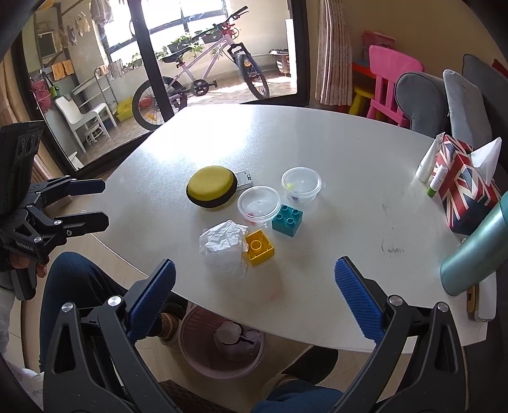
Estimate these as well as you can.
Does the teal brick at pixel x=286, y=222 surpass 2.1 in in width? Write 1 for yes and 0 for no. 0
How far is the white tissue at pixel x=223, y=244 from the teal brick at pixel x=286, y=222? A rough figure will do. Approx. 8 cm
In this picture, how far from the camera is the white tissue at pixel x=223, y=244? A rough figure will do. Approx. 22 cm
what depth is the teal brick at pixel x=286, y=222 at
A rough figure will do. Approx. 25 cm
